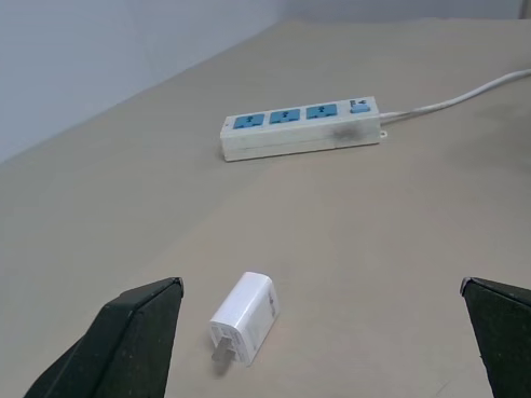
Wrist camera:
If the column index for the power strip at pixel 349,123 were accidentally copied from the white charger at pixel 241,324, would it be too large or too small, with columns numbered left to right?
too small
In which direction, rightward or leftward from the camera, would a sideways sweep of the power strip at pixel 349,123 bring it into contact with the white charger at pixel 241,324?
leftward
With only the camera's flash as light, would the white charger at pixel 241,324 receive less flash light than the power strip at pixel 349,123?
no
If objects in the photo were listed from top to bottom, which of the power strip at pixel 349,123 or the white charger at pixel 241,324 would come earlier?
the power strip
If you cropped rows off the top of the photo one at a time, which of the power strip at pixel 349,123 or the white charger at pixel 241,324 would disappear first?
the power strip
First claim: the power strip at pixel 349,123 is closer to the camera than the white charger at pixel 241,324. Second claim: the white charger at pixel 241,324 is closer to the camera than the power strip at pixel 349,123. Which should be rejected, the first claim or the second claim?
the first claim
